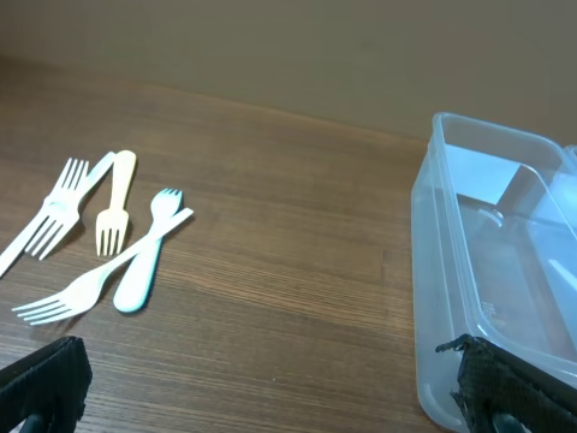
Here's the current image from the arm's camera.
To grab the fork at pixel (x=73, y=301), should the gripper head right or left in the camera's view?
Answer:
left
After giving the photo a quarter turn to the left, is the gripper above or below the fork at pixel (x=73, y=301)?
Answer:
above
